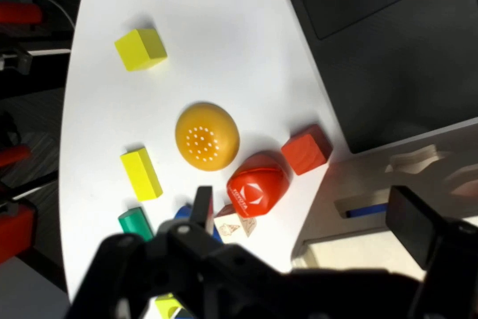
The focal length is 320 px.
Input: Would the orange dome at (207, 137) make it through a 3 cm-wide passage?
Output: no
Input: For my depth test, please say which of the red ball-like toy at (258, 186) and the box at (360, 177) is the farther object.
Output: red ball-like toy
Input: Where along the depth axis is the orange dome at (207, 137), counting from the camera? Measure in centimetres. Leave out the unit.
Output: 30.2
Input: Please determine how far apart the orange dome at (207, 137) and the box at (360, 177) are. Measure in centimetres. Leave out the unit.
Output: 14.1
